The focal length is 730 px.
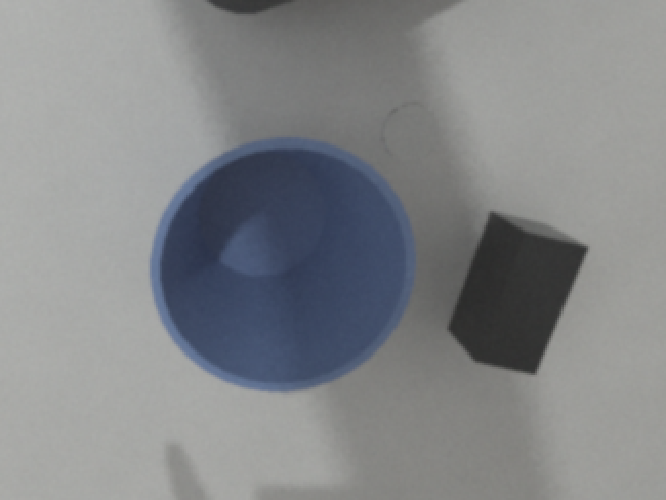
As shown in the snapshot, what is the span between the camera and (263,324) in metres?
0.257

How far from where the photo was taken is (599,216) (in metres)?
0.314

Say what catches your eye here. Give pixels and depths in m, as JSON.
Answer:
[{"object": "cup", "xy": [283, 265], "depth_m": 0.291}, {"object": "block", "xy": [515, 292], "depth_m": 0.280}]

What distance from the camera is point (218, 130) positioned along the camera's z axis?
0.904 feet

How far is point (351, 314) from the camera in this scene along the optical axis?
245mm

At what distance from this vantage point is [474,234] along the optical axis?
0.306 m

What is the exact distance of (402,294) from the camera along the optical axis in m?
0.225
